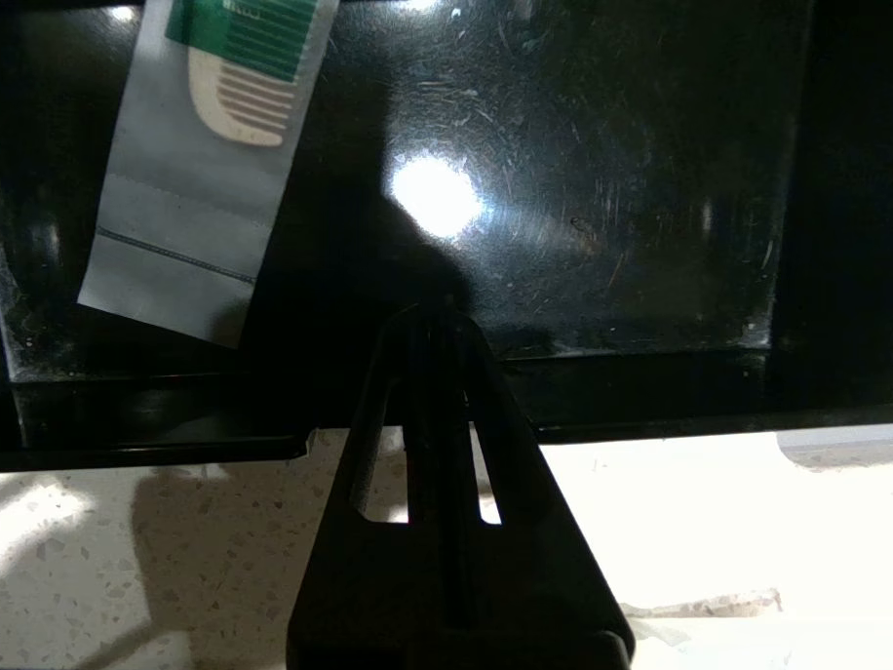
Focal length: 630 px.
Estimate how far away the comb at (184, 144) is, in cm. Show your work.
Physical size ~ 4.3 cm
Opposite edges: (116, 125), (289, 175)
Size in pixels = sqrt((289 - 116)**2 + (175 - 125)**2) = 180 px
Distance = focal length * physical size / size in pixels = 630 * 4.3 / 180 = 15.1 cm
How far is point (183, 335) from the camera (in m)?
0.167
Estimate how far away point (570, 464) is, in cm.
18.7
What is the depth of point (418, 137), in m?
0.157
